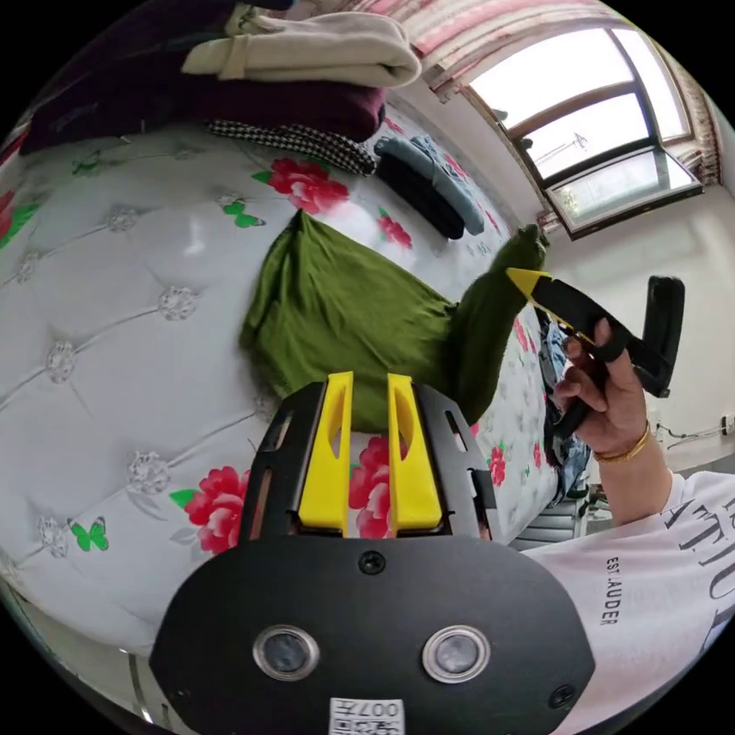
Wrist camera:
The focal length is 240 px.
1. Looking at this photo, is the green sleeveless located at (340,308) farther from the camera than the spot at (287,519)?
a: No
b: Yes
b: Yes
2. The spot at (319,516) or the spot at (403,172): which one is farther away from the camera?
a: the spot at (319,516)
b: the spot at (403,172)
b: the spot at (403,172)
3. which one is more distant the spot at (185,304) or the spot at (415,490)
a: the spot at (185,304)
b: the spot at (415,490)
a: the spot at (185,304)
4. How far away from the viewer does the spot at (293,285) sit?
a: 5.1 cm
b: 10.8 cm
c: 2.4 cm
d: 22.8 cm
d: 22.8 cm
